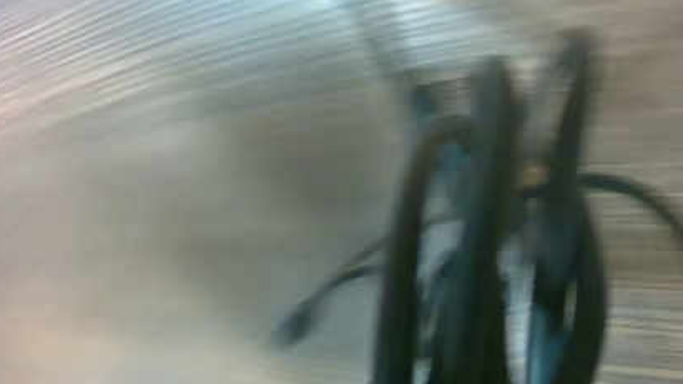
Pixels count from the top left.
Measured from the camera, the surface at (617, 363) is 16cm away.
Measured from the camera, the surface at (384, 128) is 17cm away.
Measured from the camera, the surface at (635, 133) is 13cm away.
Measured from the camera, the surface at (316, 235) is 21cm away.
